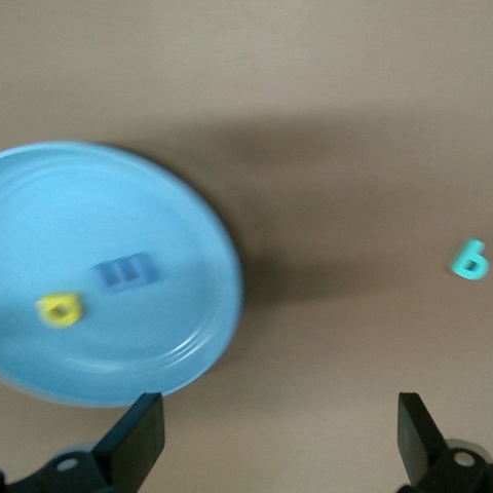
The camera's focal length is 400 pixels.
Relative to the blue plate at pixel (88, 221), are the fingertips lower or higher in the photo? Lower.
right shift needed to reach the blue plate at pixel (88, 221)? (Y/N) N.
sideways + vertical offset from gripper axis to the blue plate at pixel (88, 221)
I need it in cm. Left: 13.9cm, up: 7.3cm.
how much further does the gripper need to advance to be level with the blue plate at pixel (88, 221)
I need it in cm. 11.2cm.
